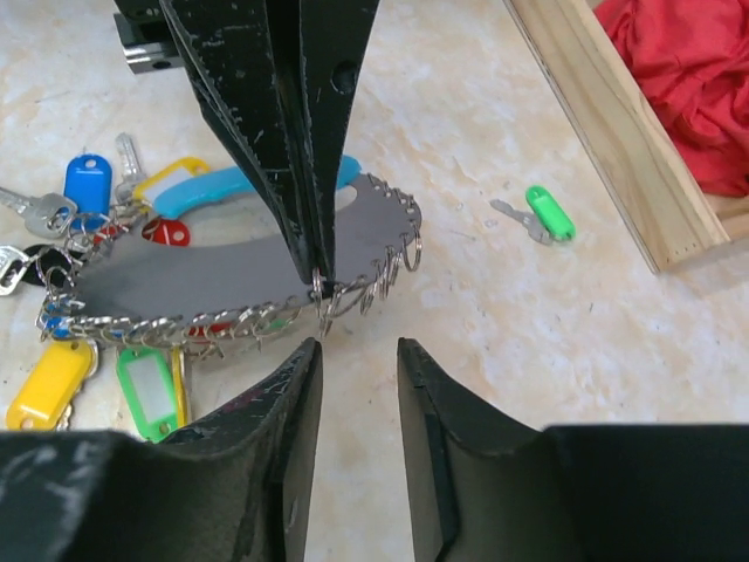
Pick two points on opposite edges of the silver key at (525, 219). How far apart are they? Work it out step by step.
Physical size ≈ 4.8 cm
Opposite edges: (499, 199), (551, 240)
Apparent size = sqrt((551 - 499)^2 + (240 - 199)^2) = 66 px
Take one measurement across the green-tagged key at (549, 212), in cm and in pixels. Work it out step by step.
Physical size ≈ 4.7 cm
Opposite edges: (530, 188), (570, 239)
Apparent size = sqrt((570 - 530)^2 + (239 - 188)^2) = 65 px
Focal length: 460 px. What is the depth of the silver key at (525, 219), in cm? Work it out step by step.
Depth = focal length * physical size / apparent size = 460 * 4.8 / 66 = 33.5 cm
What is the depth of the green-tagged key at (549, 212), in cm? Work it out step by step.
Depth = focal length * physical size / apparent size = 460 * 4.7 / 65 = 33.3 cm
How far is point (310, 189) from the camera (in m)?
0.141
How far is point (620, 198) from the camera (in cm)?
35.6
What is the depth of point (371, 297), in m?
0.186
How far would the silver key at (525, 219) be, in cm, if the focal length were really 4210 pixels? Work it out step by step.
Depth = focal length * physical size / apparent size = 4210 * 4.8 / 66 = 306.2 cm
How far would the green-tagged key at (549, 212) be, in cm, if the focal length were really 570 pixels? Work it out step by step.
Depth = focal length * physical size / apparent size = 570 * 4.7 / 65 = 41.2 cm
